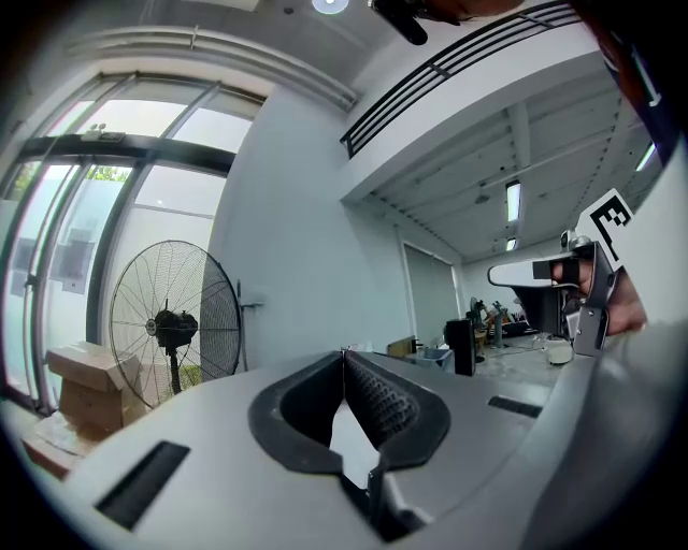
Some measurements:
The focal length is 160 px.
estimated depth of the point at (361, 136):
2.2 meters
depth reading for the point at (368, 167):
1.7 meters
the point at (244, 175) depth (from camera):
1.2 meters
the point at (398, 349) depth value:
1.9 meters
measured depth of the point at (468, 203):
2.4 meters
